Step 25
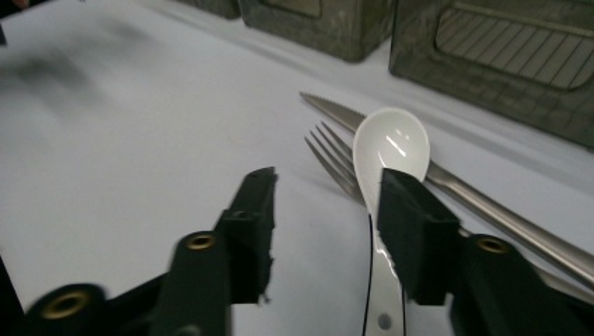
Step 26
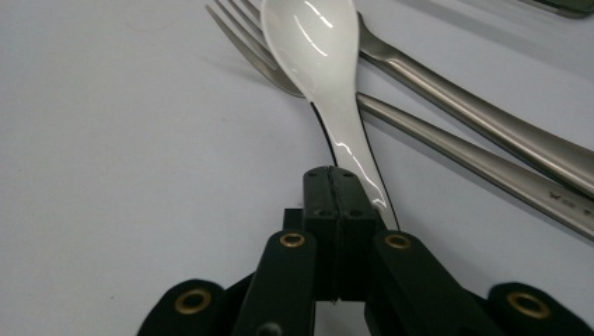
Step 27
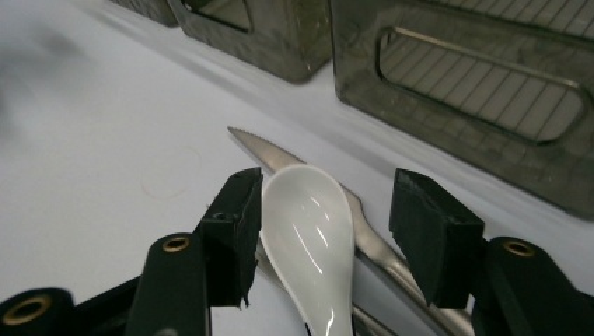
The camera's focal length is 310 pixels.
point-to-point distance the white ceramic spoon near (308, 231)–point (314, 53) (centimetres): 13.0
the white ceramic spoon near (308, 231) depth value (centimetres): 12.5
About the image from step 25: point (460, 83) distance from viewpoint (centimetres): 20.1
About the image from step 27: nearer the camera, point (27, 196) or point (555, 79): point (555, 79)
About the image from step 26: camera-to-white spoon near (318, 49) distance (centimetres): 11.5
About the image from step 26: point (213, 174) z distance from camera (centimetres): 12.7
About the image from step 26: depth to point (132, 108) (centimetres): 14.6
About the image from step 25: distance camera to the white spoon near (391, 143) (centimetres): 17.0
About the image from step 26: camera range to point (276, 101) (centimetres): 13.7
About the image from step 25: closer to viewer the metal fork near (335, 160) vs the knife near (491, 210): knife
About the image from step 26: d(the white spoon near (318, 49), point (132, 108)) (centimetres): 9.4
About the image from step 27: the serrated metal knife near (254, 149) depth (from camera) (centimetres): 18.3
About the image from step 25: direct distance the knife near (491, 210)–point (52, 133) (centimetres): 32.8
